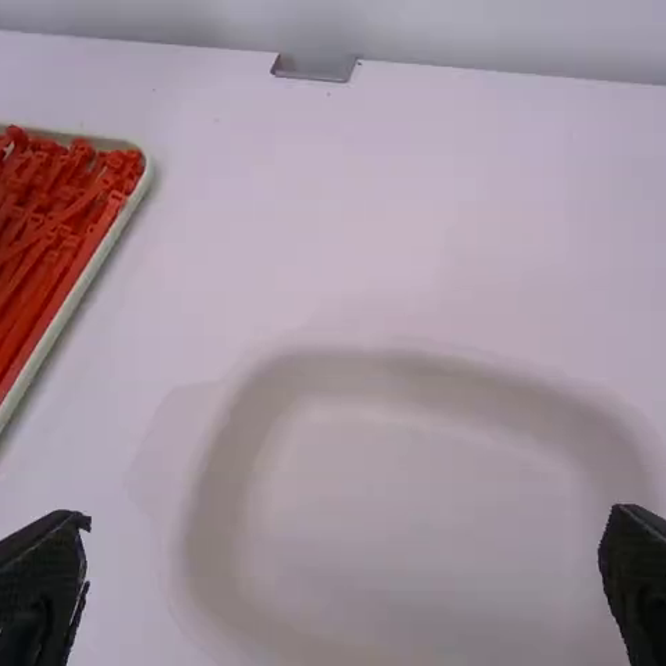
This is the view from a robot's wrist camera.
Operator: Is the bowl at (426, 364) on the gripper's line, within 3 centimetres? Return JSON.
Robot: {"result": false}
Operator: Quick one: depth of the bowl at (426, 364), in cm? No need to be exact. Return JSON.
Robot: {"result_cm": 25}
